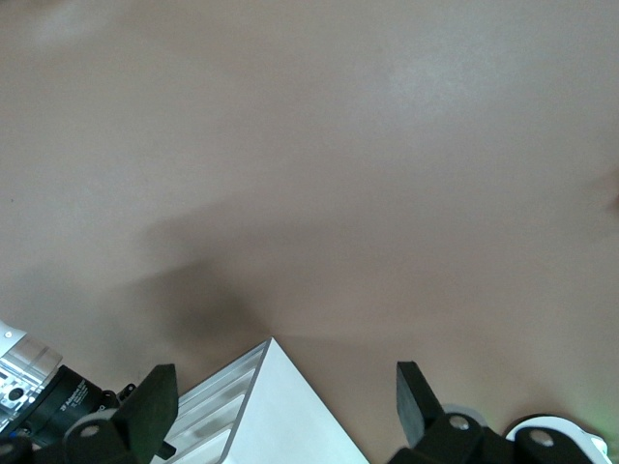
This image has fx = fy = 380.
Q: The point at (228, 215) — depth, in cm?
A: 61.5
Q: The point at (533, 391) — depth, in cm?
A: 63.5
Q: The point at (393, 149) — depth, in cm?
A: 56.9
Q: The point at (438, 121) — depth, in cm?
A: 55.4
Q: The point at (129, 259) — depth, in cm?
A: 64.9
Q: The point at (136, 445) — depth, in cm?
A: 11.4
